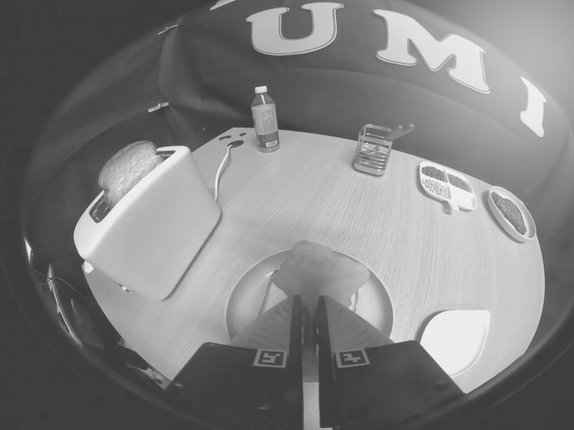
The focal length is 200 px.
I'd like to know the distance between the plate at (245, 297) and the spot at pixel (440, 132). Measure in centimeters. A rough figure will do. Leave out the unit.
69
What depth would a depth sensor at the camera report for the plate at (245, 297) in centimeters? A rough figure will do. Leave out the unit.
23
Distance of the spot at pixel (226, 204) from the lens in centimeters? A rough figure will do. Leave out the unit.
40
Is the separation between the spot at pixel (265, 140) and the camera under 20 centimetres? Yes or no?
No.
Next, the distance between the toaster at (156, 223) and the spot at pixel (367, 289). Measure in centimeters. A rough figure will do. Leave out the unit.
29
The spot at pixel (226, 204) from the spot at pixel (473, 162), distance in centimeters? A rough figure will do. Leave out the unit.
76
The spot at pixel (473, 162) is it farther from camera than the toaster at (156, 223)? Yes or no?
Yes.
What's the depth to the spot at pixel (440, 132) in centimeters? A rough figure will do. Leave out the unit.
41
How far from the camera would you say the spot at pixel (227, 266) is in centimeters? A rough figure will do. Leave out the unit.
29
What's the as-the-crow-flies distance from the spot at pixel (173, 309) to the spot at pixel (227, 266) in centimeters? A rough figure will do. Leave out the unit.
12
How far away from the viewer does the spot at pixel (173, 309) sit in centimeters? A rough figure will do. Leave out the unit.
23
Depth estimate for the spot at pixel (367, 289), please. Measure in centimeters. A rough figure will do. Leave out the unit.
22
